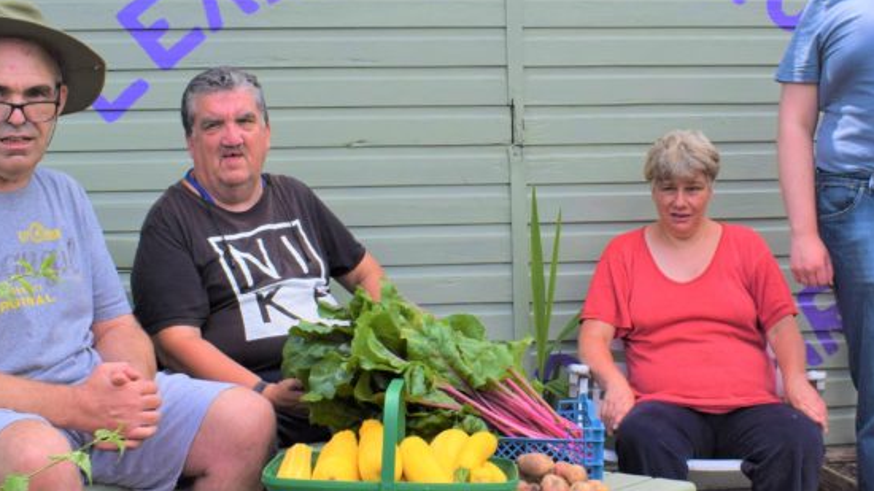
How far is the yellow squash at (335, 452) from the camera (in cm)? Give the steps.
Endpoints: (341, 430), (340, 481)
Physical size ≈ 9.9 cm
Size in pixels = √((341 − 340)² + (481 − 430)²) = 51 px
Focal length ≈ 1220 px
Distance from the camera = focal length × physical size / size in pixels = 1220 × 9.9 / 51 = 236.8 cm
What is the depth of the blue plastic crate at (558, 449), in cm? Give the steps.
Endpoints: (499, 440), (605, 440)
Physical size ≈ 24.0 cm
Size in pixels = 605 − 499 = 106 px
Distance from the camera = focal length × physical size / size in pixels = 1220 × 24.0 / 106 = 276.2 cm
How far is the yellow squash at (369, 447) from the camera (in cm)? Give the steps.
Endpoints: (371, 419), (368, 481)
Physical size ≈ 12.0 cm
Size in pixels = √((371 − 368)² + (481 − 419)²) = 62 px
Distance from the camera = focal length × physical size / size in pixels = 1220 × 12.0 / 62 = 236.1 cm
